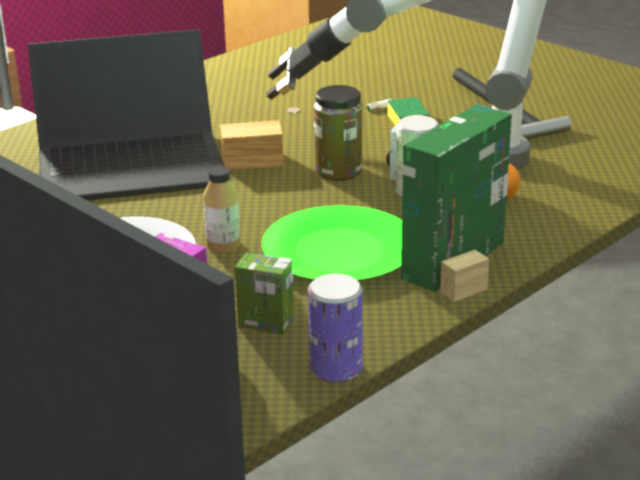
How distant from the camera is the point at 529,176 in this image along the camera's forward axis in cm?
203.2

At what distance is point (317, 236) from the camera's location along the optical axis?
1855 mm

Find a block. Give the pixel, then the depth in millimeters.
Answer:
(252, 145), 2056 millimeters

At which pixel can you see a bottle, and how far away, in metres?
(221, 212), 1.792 metres

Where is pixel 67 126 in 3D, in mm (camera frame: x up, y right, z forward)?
(197, -437, 2142)

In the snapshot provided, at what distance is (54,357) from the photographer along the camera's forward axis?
1.61m

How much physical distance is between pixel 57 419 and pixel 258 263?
35.2 centimetres

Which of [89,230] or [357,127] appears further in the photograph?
[357,127]

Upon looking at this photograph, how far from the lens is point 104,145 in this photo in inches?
84.13

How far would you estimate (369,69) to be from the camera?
8.095 ft

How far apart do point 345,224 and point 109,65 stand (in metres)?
0.57

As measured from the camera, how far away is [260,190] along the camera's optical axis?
2.00m

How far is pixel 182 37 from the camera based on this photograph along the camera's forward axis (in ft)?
7.18

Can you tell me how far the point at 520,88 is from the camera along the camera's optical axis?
6.491 ft

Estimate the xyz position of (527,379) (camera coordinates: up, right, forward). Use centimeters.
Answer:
(-32.4, 48.1, 286.8)

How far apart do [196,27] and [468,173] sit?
2.99 m

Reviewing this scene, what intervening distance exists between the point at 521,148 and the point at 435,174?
0.46 meters

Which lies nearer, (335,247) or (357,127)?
(335,247)

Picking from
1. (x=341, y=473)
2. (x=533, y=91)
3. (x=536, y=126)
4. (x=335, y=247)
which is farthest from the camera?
(x=341, y=473)
